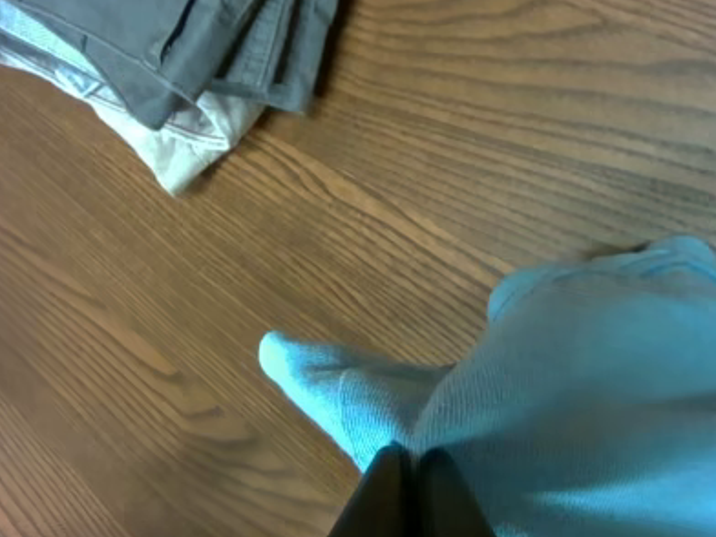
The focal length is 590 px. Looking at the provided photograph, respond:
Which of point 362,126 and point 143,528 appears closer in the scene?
point 362,126

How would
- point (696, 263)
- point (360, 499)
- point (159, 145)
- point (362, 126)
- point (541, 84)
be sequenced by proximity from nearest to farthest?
point (360, 499), point (696, 263), point (541, 84), point (362, 126), point (159, 145)

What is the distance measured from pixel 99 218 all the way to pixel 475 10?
0.951 feet

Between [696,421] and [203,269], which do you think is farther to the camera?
[203,269]

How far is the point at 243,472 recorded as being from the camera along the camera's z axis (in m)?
0.36

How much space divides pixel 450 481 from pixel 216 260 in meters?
0.31

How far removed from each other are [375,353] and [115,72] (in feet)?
0.66

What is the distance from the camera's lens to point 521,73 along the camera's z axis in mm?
276

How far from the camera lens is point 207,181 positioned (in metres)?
0.38

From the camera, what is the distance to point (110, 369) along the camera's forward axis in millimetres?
421

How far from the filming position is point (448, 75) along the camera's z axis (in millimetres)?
295

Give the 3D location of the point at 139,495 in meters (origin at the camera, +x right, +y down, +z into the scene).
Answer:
(-0.144, 0.151, 0.407)

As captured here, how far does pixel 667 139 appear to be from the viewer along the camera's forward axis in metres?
0.24

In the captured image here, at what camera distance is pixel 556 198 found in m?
0.27

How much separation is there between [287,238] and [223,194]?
0.06m

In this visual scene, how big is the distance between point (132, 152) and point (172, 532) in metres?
0.25

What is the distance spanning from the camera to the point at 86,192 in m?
0.43

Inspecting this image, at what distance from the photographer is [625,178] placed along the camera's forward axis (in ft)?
0.83

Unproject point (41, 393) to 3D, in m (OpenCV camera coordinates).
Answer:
(-0.233, 0.093, 0.461)

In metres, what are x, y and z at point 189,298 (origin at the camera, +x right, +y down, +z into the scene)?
(-0.105, 0.019, 0.384)

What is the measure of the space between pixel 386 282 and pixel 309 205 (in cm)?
6.5

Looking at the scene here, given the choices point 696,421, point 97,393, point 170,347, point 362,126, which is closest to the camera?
point 696,421

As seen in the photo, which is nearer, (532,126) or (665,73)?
(665,73)
